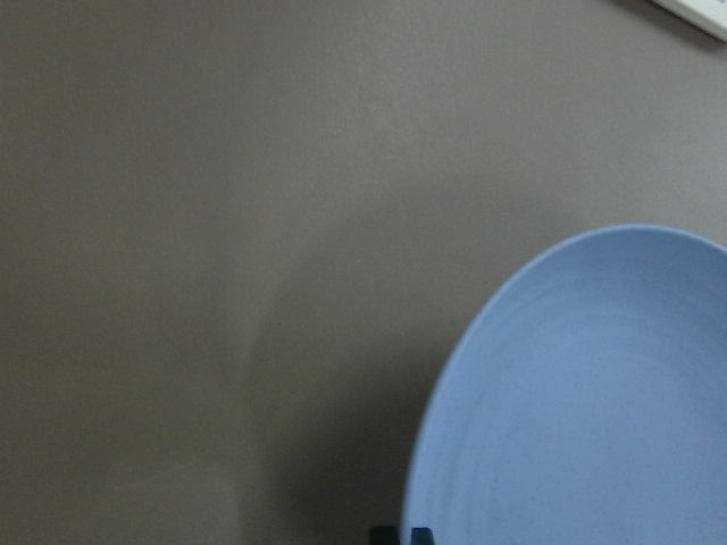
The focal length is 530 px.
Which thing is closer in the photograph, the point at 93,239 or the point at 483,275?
the point at 93,239

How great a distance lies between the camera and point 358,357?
0.634 feet

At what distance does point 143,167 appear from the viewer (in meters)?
0.177

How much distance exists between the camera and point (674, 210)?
27.0cm

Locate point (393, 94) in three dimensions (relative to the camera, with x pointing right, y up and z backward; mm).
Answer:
(12, 75, -218)

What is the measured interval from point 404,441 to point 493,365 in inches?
1.74

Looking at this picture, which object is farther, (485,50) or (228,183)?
(485,50)

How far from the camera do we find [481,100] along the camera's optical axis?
0.771 feet

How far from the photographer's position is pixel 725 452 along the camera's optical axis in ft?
0.726

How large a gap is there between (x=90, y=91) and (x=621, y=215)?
0.233 metres

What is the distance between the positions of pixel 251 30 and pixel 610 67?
18.4 cm

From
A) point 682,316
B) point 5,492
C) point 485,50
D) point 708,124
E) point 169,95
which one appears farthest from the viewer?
point 708,124

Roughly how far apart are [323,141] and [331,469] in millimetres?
121

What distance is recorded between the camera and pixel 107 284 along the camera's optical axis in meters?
0.167

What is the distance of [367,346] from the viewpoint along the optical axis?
19.5 centimetres

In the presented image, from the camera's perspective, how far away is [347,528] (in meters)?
0.183

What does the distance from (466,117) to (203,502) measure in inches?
7.15

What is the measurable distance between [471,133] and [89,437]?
0.185 metres

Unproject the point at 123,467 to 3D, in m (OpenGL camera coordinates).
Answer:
(-0.074, -0.059, -0.161)

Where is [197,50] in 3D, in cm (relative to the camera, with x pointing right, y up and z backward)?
(-6.0, 8.1, -19.1)

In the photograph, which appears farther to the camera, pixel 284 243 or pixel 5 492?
pixel 284 243

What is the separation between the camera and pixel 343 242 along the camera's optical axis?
0.652ft

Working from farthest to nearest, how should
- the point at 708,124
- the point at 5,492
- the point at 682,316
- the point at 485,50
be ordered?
the point at 708,124 > the point at 485,50 > the point at 682,316 > the point at 5,492
